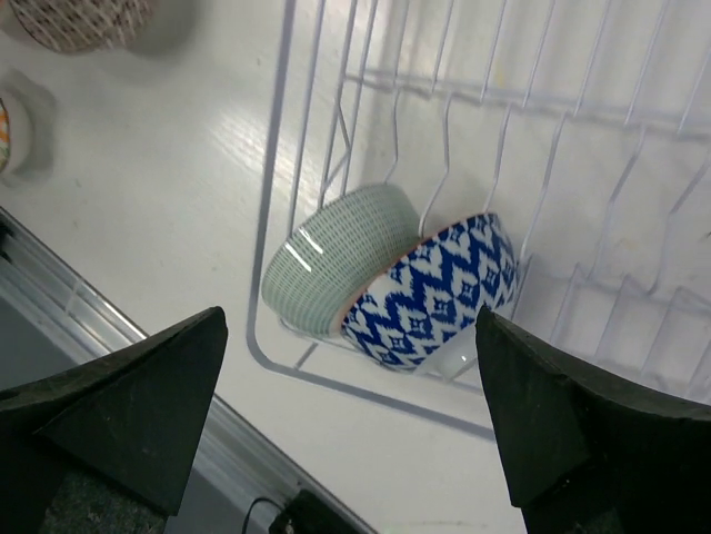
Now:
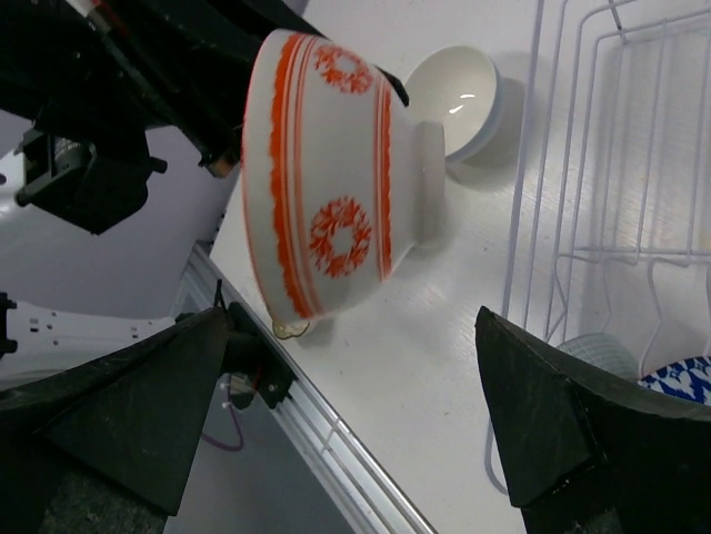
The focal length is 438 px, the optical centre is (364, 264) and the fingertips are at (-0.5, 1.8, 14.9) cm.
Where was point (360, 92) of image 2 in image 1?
out of view
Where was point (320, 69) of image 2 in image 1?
out of view
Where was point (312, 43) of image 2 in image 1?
out of view
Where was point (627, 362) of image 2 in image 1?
[409, 218]
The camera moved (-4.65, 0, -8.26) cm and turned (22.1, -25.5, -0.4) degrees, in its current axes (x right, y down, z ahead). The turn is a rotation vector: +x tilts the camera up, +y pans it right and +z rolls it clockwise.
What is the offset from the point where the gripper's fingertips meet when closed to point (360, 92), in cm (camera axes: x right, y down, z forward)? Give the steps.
Match in image 1: out of view, so can't triangulate
Depth: about 13.8 cm
Right of the camera = (x - centre x) * depth / focal length = (360 - 364) * 13.8 / 438 = -0.1 cm
Down from the camera = (y - centre y) * depth / focal length = (92 - 264) * 13.8 / 438 = -5.4 cm
From the fingertips = (right, down, depth) - fingertips = (-0.1, -5.4, 13.8) - (-0.5, 1.8, 14.9) = (0.4, -7.2, -1.1) cm
Between the fingers? no
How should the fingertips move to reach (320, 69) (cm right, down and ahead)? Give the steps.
Match in image 1: out of view, so can't triangulate
Depth: about 13.5 cm
Right of the camera = (x - centre x) * depth / focal length = (320 - 364) * 13.5 / 438 = -1.4 cm
Down from the camera = (y - centre y) * depth / focal length = (69 - 264) * 13.5 / 438 = -6.0 cm
From the fingertips = (right, down, depth) - fingertips = (-1.4, -6.0, 13.5) - (-0.5, 1.8, 14.9) = (-0.9, -7.8, -1.4) cm
Between the fingers? no
